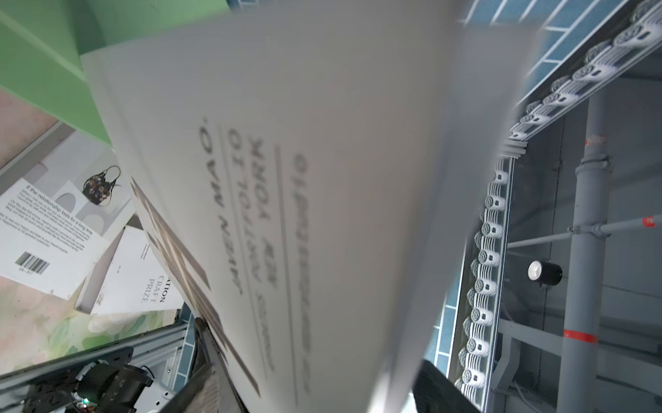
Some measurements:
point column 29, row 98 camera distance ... 0.261 meters
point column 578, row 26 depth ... 0.471 meters
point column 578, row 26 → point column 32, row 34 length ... 0.701 meters
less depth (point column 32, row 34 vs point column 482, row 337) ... point column 32, row 34
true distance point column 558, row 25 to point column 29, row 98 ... 0.763 meters
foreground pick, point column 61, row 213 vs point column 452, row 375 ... point column 61, row 213
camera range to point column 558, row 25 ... 0.474 meters
